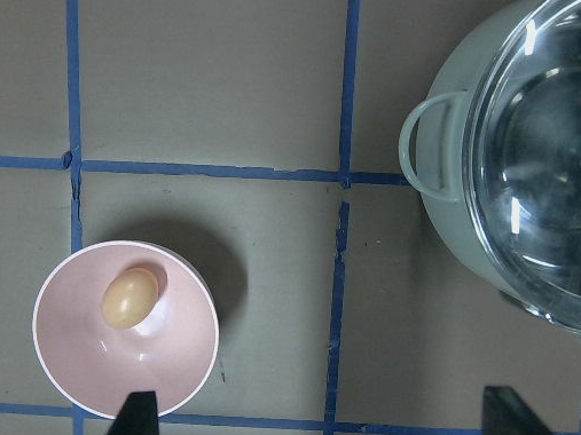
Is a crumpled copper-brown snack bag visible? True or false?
false
Locate the egg and estimate the distance from the camera (cm).
(130, 295), 44.5 cm
How far back from the lens is the pot at (444, 204)?
39.1 cm
